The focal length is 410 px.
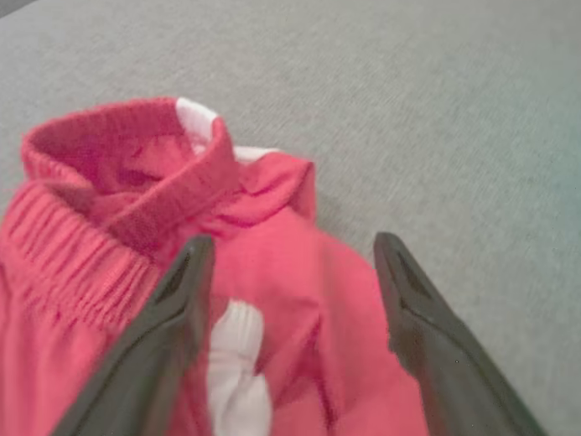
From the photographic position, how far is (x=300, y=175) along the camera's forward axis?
6.23 inches

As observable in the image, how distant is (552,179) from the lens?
236mm

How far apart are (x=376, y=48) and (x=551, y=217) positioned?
0.160 meters

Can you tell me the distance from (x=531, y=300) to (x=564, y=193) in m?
0.081

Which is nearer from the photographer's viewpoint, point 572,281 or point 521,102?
point 572,281

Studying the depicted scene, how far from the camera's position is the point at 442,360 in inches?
2.89

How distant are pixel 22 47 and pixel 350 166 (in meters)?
0.231

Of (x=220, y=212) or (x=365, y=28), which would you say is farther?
(x=365, y=28)

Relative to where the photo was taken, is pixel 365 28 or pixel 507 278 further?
pixel 365 28

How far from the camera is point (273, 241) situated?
0.139 meters

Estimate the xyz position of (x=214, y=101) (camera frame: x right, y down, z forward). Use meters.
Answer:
(-0.044, -0.067, 0.236)

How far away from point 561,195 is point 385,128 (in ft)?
0.351

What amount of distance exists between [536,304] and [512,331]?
21 mm

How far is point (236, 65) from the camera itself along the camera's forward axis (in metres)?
0.259

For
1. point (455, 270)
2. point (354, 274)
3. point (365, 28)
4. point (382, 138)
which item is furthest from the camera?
point (365, 28)

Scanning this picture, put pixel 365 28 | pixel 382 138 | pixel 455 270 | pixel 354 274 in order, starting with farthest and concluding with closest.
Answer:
pixel 365 28, pixel 382 138, pixel 455 270, pixel 354 274

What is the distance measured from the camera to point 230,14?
0.298 m

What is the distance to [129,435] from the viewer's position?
61 millimetres

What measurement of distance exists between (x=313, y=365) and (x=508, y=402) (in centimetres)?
6.8

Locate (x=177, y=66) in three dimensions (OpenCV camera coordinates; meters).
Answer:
(-0.070, -0.094, 0.253)

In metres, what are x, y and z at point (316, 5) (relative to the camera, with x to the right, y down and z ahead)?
(0.020, -0.166, 0.317)

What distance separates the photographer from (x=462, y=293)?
0.185m

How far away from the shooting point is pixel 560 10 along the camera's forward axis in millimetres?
368
